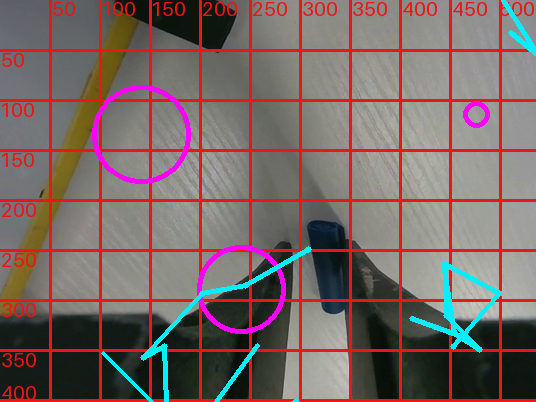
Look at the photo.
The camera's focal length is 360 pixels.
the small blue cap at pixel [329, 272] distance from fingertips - 0.4 in.
